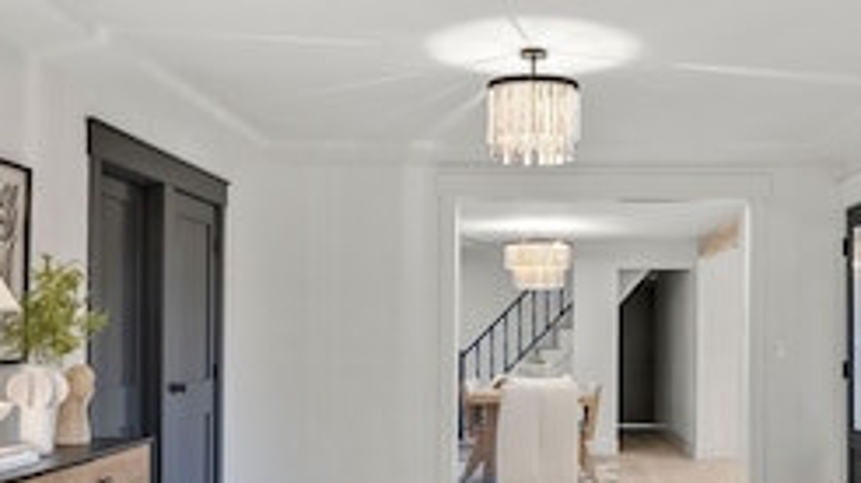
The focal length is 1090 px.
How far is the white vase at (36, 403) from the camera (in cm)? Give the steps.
Edge pixels: (37, 364), (37, 452)
Physical size: about 30.0 cm
Apparent size = 452 - 364 = 88 px
Depth = focal length * physical size / apparent size = 1090 * 30.0 / 88 = 371.6 cm
